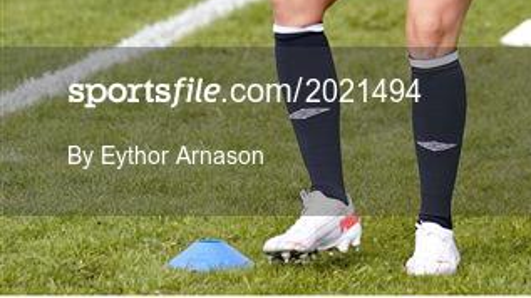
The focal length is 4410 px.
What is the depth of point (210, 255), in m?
11.094
